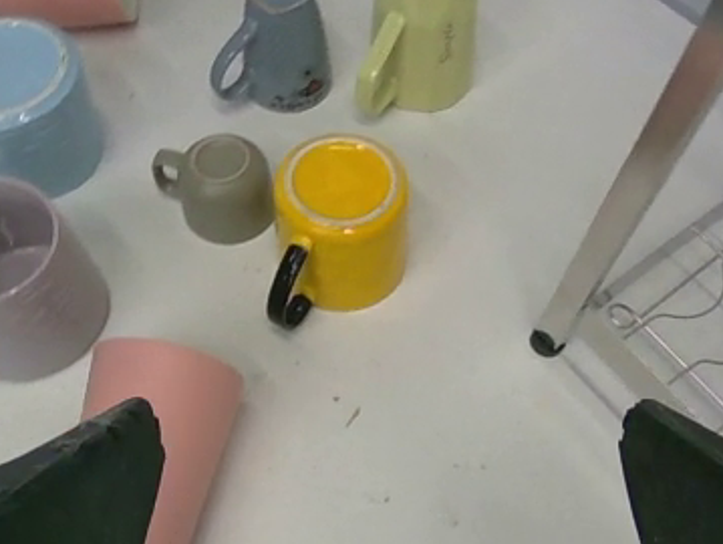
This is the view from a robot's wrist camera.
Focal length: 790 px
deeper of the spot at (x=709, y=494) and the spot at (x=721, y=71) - The spot at (x=721, y=71)
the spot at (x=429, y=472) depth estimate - 18.5 inches
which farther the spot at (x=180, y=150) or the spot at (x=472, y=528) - The spot at (x=180, y=150)
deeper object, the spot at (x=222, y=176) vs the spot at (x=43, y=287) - The spot at (x=222, y=176)
